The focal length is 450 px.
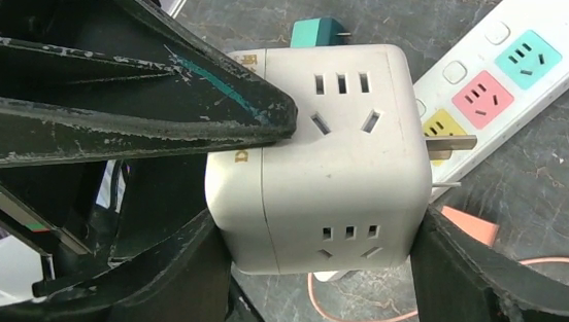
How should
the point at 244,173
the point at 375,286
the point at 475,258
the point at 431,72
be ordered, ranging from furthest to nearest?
the point at 375,286 > the point at 431,72 > the point at 244,173 > the point at 475,258

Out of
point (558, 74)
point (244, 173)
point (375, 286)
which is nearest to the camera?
point (244, 173)

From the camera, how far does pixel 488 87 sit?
0.318m

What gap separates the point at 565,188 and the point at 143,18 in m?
0.305

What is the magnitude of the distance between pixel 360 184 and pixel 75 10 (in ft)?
0.340

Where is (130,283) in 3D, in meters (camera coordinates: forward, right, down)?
(0.084, -0.028, 0.022)

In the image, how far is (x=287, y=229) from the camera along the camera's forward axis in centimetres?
11.9

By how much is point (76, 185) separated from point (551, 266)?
0.309m

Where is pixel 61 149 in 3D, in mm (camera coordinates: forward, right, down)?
(113, -54, -3)

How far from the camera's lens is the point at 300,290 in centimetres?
42.3

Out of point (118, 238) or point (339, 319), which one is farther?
point (339, 319)

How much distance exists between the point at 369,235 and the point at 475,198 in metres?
0.254

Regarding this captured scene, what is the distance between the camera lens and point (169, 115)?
0.114 meters

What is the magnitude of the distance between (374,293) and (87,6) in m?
0.318

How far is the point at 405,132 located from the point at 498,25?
0.260m

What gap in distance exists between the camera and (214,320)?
11.4cm

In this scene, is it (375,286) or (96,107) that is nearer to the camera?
(96,107)

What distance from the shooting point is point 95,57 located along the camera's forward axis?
12.0cm

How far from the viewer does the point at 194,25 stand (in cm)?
56.0

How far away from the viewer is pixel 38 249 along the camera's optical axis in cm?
16.1

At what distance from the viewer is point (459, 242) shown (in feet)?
0.331

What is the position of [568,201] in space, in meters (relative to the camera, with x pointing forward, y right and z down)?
(0.303, 0.206, 0.029)

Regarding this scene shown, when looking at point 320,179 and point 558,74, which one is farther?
point 558,74
